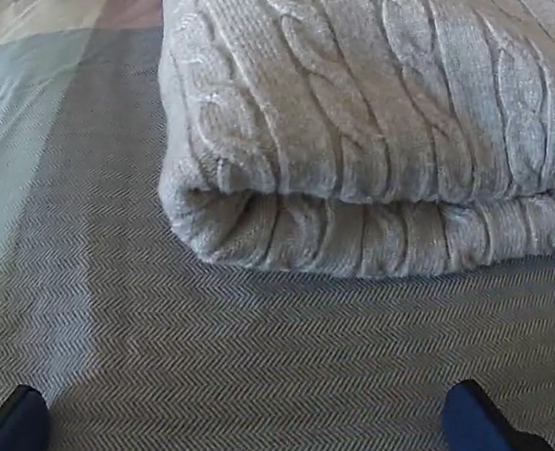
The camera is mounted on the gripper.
Prompt: What's the camera depth reading for the spot at 502,230? Measure in centimetres.
Response: The spot at 502,230 sits about 13.3cm away.

Prompt: Find the distance between the spot at 24,242 and the camera. Measure in centimetres.
Response: Close to 13.2cm.

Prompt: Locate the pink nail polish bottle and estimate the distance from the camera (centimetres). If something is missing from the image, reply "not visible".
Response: not visible

